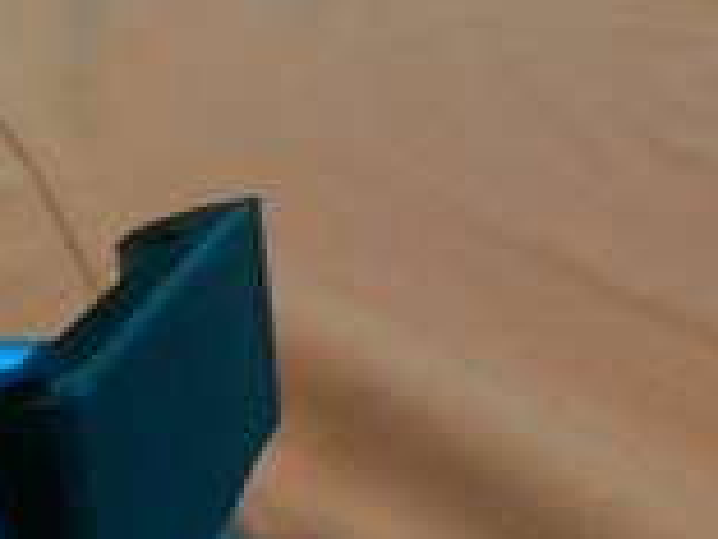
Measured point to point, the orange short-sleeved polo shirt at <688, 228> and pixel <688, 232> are 0.2 centimeters apart.
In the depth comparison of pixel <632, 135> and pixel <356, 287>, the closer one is pixel <356, 287>.
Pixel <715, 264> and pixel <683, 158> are 3.5 centimeters apart.
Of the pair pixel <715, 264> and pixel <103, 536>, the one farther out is pixel <715, 264>.
